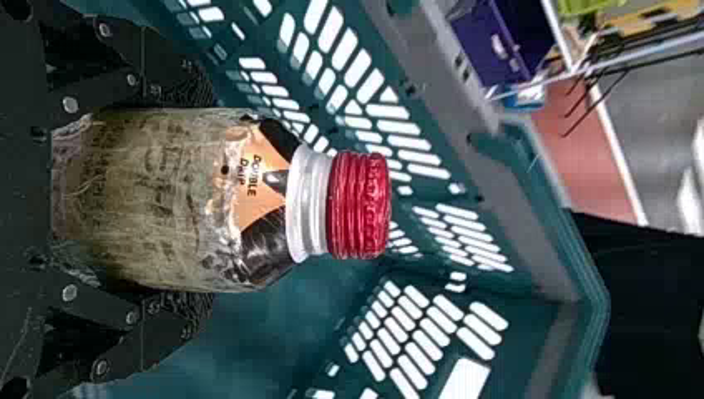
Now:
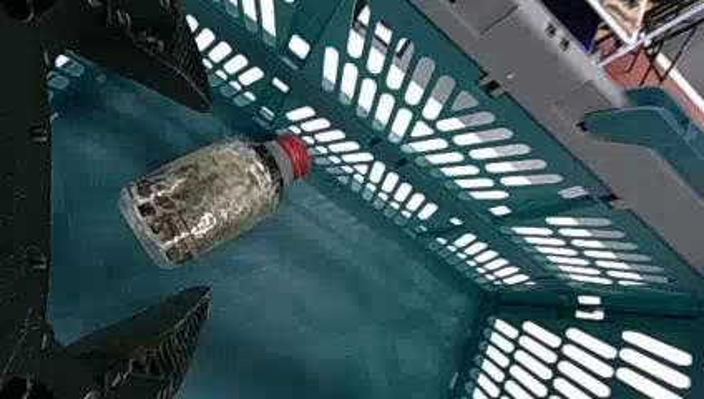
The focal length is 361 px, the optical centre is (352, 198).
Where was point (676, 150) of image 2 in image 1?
[523, 173]
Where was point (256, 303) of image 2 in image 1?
hidden
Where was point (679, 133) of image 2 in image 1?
[524, 164]
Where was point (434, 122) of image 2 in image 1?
[364, 105]
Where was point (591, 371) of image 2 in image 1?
[442, 328]
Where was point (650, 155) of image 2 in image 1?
[507, 172]
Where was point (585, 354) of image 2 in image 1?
[441, 315]
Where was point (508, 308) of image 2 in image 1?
[399, 273]
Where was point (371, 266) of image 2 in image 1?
hidden
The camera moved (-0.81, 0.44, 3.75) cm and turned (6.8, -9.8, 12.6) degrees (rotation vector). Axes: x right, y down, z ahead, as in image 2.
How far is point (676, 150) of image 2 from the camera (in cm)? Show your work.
In image 1: (523, 173)
Lens distortion: small
With the camera's turn undone = (523, 173) rotated by (-6.8, 9.8, -12.6) degrees = (598, 168)
Disparity in x = 598 − 676 = -78 px
Pixels from centre = 598 − 352 = 246 px
Depth = (focal length × move right − pixels from centre × move ahead) / disparity = (361 × (-0.81) − 246 × 3.75) / (-78) = (-292.41 − 922.5) / (-78) = -1214.91 / (-78) = 15.6 cm
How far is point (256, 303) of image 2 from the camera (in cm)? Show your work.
In image 1: hidden, so can't triangulate
Depth by eye ≈ 29.8 cm
